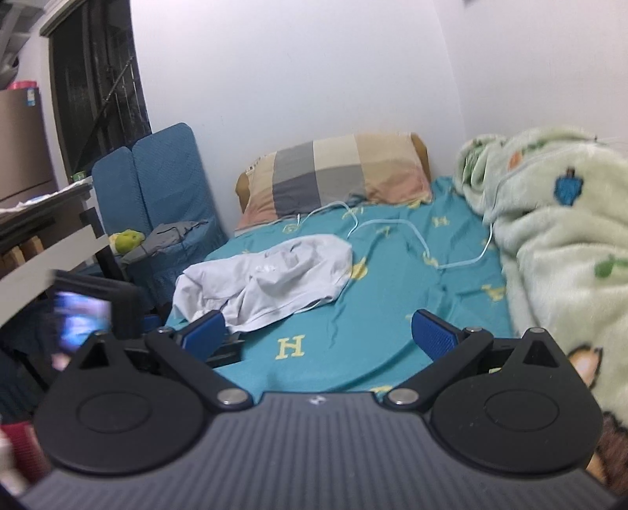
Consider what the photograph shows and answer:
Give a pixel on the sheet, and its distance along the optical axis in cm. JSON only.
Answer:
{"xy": [376, 313], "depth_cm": 44.7}

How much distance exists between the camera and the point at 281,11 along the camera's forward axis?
41.80 inches

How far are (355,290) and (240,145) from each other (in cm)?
106.6

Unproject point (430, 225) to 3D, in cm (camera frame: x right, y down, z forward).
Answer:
(29.1, -4.6, 72.6)

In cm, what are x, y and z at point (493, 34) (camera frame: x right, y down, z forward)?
(63.6, -76.3, 71.6)

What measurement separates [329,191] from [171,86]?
1018 millimetres

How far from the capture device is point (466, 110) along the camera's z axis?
1.17 metres

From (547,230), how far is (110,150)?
2028 mm

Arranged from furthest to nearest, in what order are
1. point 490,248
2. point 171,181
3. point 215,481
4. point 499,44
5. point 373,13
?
point 171,181 > point 373,13 > point 499,44 > point 490,248 > point 215,481

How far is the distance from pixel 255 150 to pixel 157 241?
616 millimetres

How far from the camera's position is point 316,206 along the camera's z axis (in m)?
1.02

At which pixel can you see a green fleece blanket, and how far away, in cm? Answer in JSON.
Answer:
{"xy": [557, 243], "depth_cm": 25.2}

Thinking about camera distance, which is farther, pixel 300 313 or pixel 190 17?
pixel 190 17

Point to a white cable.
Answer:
[419, 237]

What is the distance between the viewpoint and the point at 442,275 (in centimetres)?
51.8

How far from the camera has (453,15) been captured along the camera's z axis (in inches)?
35.34

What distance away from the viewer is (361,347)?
380 millimetres

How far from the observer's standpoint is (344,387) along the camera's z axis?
1.047 ft

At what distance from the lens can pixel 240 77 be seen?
1.19m

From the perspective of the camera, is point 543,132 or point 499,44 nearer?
point 543,132
